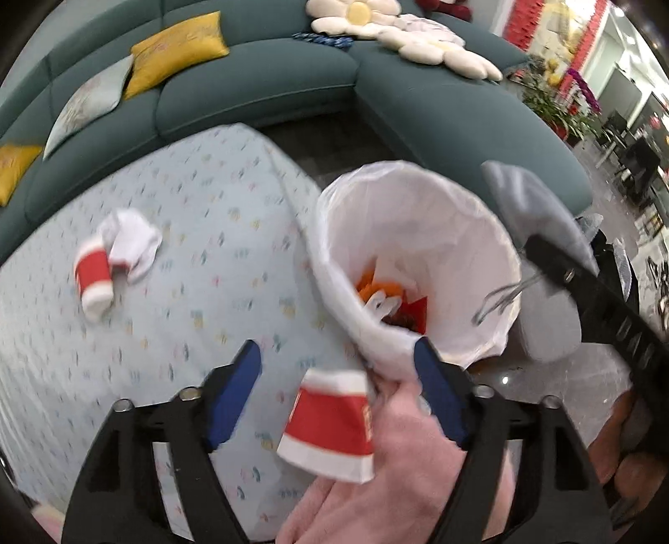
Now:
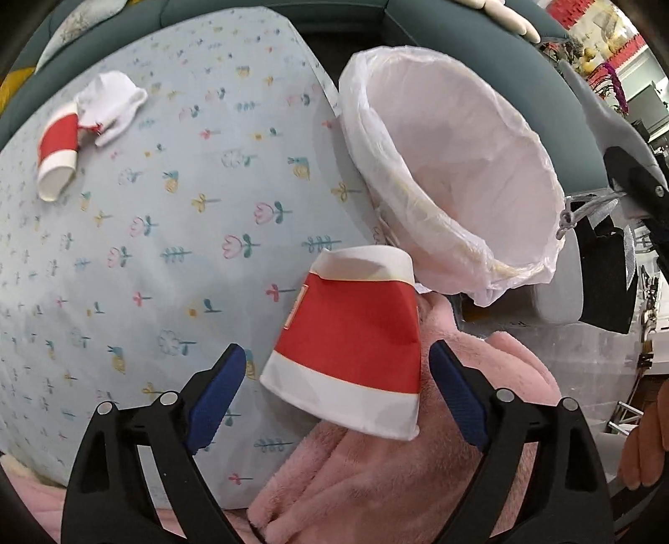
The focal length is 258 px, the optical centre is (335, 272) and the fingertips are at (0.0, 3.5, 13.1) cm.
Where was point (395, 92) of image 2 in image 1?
[361, 207]
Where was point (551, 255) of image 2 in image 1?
[502, 329]
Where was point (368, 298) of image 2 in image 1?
[336, 404]
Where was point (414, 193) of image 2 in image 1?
[365, 326]
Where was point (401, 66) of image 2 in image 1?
[360, 188]
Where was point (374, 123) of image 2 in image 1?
[333, 277]
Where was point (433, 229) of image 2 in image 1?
[382, 346]
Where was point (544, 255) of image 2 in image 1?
[496, 331]
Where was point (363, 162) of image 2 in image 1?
[330, 305]
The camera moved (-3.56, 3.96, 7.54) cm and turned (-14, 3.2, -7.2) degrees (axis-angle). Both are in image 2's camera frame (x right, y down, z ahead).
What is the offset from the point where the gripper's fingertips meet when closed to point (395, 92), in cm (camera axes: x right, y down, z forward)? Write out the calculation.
In image 1: (361, 207)
Lens distortion: too large to triangulate
Estimated depth ≈ 22.2 cm
Right of the camera ≈ 6.4 cm
Down from the camera ≈ -19.2 cm
From the fingertips = (right, down, depth) − fingertips = (6.4, -19.2, 22.2) − (0.0, 3.5, 13.1) = (6.4, -22.7, 9.1) cm
Would the fingertips close on that exact spot? no
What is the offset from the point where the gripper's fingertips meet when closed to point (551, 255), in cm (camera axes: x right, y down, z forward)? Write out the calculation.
In image 1: (502, 329)
Lens distortion: too large to triangulate
Estimated depth ≈ 16.8 cm
Right of the camera ≈ 19.0 cm
Down from the camera ≈ -1.5 cm
From the fingertips = (right, down, depth) − fingertips = (19.0, -1.5, 16.8) − (0.0, 3.5, 13.1) = (19.0, -5.0, 3.7) cm
Would the fingertips close on that exact spot? no
